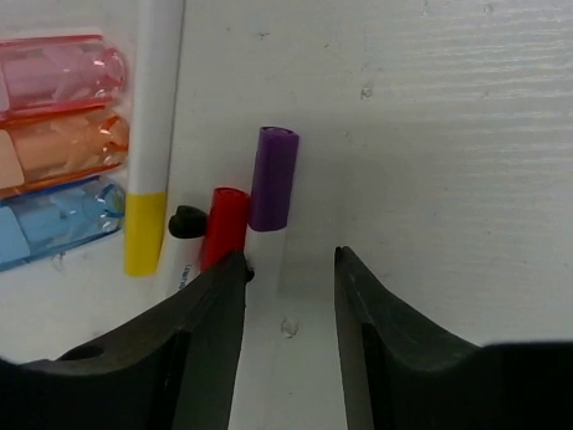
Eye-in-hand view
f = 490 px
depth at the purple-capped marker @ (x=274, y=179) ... 14.7 centimetres
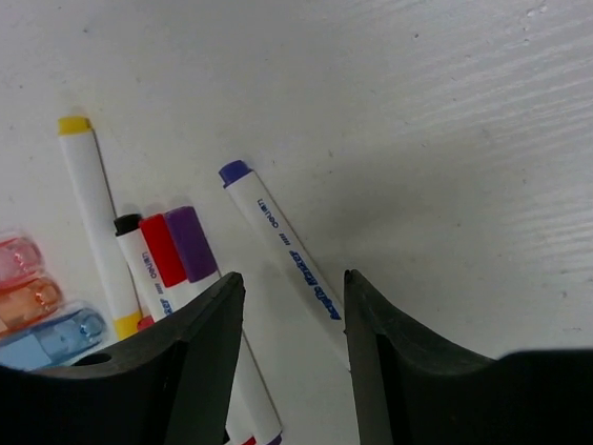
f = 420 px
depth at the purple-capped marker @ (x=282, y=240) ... 16.6 centimetres
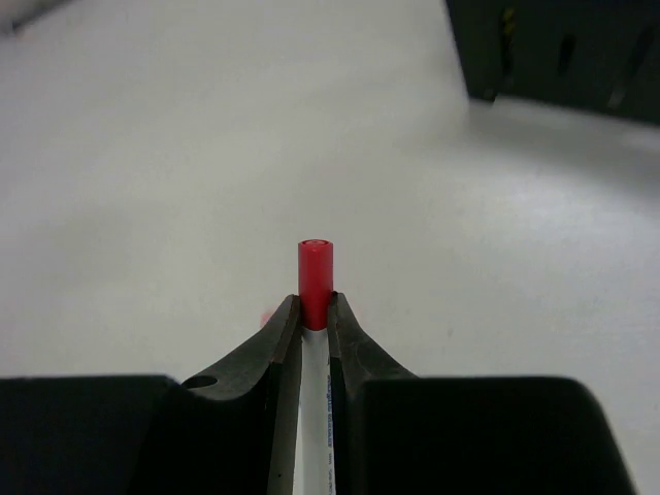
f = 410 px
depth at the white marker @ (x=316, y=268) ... 13.8 centimetres
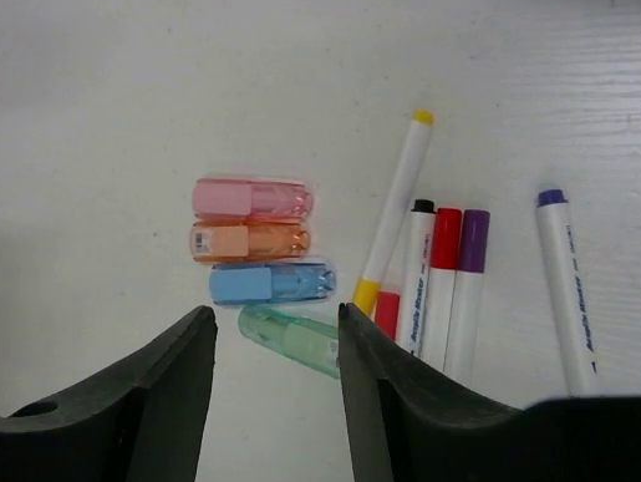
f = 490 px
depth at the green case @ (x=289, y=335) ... 29.7 centimetres
